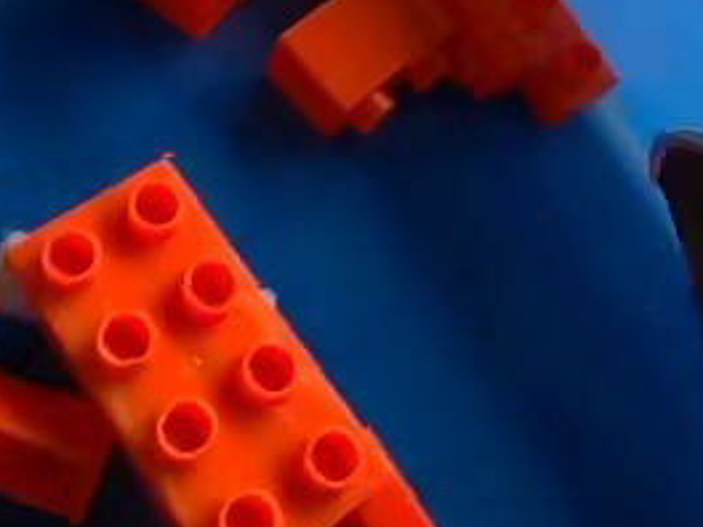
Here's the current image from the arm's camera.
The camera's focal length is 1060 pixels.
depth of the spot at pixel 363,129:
186mm
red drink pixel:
red drink not visible
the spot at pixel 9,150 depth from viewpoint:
174mm
